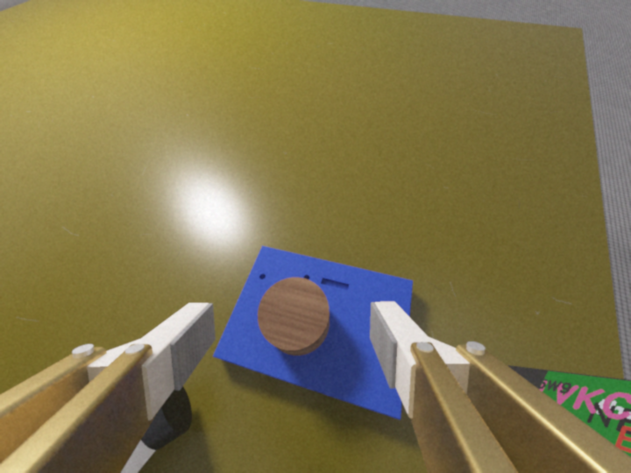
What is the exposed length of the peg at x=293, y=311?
2.6 cm.
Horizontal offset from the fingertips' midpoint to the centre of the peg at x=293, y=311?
1.2 cm.
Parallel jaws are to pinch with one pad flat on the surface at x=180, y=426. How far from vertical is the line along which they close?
90°.
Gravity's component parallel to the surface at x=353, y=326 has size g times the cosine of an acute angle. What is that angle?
90°.
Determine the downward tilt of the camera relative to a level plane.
59°.
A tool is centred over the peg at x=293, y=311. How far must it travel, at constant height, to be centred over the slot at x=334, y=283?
3.6 cm.
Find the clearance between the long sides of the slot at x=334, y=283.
0.5 cm.
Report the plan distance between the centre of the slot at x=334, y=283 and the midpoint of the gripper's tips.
4.2 cm.
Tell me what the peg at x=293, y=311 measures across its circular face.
4.1 cm.
